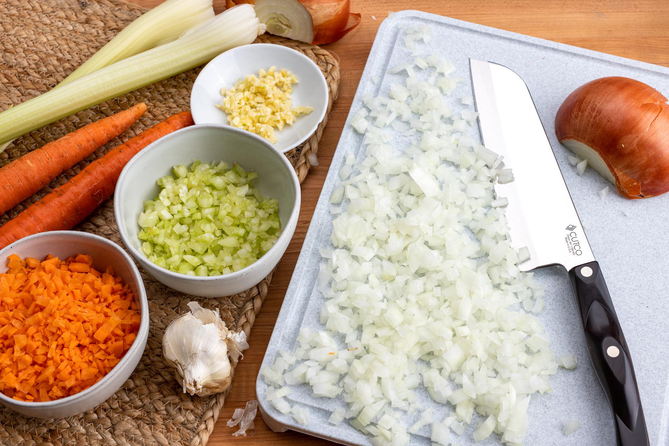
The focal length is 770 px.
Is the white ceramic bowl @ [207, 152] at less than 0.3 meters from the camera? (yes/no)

No

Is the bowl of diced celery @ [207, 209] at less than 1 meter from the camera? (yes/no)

Yes

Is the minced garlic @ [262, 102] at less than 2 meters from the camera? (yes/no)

Yes

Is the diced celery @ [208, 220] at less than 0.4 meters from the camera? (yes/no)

No

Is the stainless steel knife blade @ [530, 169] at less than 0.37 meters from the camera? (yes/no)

No

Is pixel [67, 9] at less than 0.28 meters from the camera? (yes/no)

No

